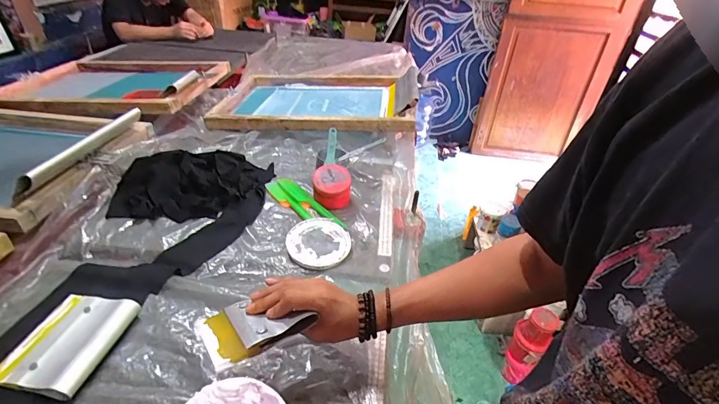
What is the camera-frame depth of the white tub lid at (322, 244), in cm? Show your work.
Opposite edges: (284, 244), (351, 244)
Physical size across the line of sight ≈ 14.0 cm
Size in pixels = 351 - 284 = 67 px
Focal length ≈ 380 px
Depth = focal length * physical size / size in pixels = 380 * 14.0 / 67 = 79.4 cm
